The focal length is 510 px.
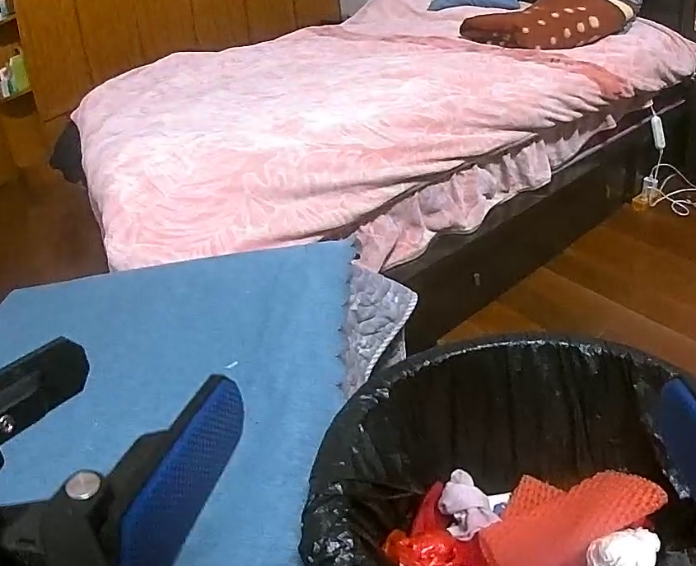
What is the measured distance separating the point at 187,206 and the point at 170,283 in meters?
0.23

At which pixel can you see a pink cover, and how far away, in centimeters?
[367, 130], 96.4 centimeters

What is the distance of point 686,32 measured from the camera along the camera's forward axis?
1465mm

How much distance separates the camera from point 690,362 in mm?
949

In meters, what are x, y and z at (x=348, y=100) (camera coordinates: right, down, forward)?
(-0.010, -0.418, 1.119)

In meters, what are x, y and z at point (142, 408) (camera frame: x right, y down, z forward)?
(-0.214, 0.128, 0.476)

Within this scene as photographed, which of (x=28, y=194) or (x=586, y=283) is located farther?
(x=28, y=194)

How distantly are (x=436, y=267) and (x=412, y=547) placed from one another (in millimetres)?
720

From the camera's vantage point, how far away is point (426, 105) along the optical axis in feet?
3.32

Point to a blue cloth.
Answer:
[161, 361]

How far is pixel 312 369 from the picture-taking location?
0.49 meters

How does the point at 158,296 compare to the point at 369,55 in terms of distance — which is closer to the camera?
the point at 158,296

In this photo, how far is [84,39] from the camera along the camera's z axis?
102.41 inches

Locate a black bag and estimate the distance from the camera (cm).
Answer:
[516, 353], 44.9 cm

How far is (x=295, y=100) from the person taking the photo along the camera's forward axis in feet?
3.86

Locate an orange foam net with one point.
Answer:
(573, 517)

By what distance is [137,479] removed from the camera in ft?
0.29

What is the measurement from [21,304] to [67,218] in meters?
1.93

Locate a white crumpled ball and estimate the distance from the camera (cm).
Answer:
(624,554), 30.0 cm

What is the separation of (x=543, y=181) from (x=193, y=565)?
1137 millimetres

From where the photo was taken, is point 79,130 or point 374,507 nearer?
point 374,507

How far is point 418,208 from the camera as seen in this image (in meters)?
1.02

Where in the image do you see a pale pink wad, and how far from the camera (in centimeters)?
(470,505), 42.3 centimeters
